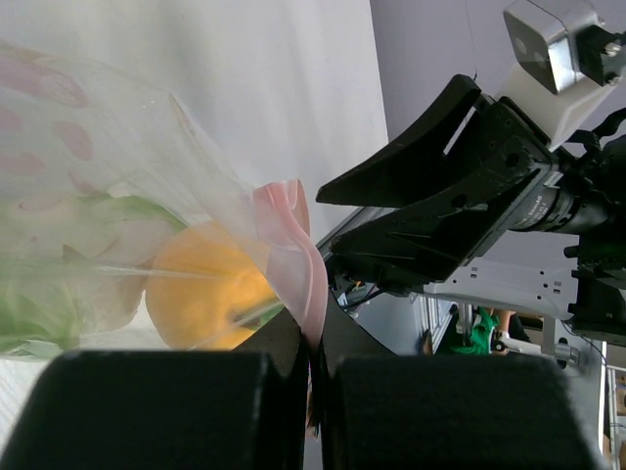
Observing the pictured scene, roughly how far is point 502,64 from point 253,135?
51.5 centimetres

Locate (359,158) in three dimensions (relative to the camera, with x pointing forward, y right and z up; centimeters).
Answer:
(69.6, 8.2, 13.5)

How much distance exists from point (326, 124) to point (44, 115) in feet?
1.265

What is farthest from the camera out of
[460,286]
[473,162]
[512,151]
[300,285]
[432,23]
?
[432,23]

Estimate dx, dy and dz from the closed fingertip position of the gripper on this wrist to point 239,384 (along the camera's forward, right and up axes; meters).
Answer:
(-0.116, -0.005, 0.004)

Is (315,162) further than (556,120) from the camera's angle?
Yes

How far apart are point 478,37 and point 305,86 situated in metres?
0.379

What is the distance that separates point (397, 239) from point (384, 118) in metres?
0.605

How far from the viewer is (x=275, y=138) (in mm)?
498

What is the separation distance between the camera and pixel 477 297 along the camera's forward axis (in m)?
0.551

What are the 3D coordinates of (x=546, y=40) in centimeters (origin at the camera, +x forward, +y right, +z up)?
(17.0, 10.5, 8.6)

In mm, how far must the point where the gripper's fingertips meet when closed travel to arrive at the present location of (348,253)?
90

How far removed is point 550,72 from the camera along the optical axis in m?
0.185

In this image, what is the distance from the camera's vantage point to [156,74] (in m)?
0.350

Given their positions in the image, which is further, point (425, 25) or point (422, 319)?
point (422, 319)

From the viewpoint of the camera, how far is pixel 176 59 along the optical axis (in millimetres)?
366

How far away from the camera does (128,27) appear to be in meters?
0.325

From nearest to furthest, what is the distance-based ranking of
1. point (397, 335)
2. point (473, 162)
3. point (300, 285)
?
point (300, 285)
point (473, 162)
point (397, 335)

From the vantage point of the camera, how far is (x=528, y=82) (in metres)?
0.212

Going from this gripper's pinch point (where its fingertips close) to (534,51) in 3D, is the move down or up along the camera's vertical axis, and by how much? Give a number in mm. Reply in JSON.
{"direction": "up", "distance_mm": 105}

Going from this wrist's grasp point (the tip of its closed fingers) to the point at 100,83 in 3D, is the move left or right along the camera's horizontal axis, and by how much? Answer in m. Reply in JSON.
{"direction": "left", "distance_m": 0.176}

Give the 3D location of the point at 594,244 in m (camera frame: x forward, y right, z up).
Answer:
(0.267, 0.199, -0.009)

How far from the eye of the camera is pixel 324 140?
59.3 centimetres

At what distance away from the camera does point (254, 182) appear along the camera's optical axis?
0.473 m

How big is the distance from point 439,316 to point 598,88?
109.7 cm

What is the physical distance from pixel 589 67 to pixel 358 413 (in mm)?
212

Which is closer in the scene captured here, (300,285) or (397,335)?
(300,285)
